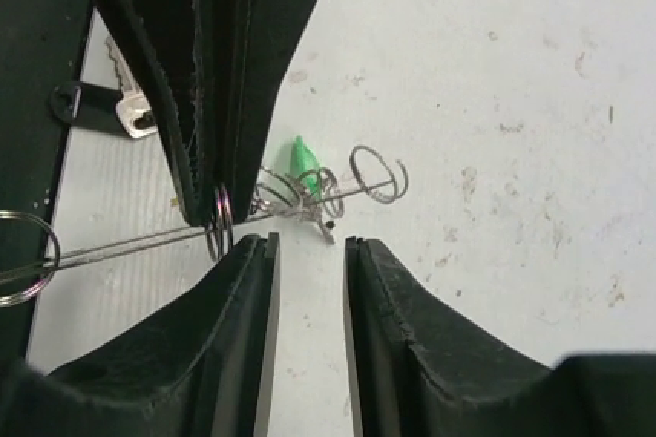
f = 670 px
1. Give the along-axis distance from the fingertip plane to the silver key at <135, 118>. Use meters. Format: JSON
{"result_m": 0.141}
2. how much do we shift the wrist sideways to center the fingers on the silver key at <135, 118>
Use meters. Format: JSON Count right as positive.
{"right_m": -0.086}
